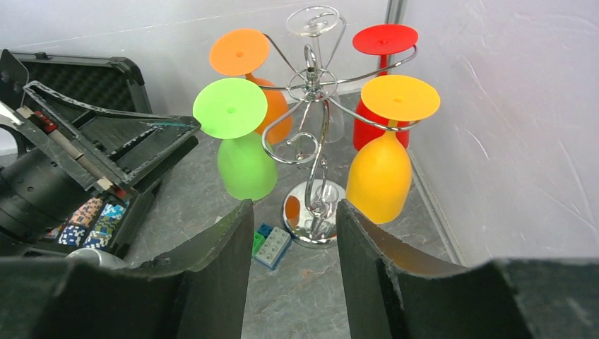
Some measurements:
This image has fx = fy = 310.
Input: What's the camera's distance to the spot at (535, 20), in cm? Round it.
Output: The spot at (535, 20) sits about 34 cm away.
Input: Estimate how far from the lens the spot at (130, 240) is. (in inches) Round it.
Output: Somewhere near 23 in.
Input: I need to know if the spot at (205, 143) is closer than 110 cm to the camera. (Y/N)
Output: Y
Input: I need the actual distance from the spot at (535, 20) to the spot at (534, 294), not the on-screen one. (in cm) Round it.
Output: Roughly 44 cm in a straight line.
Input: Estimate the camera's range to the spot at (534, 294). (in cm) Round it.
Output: I'd say 3 cm.
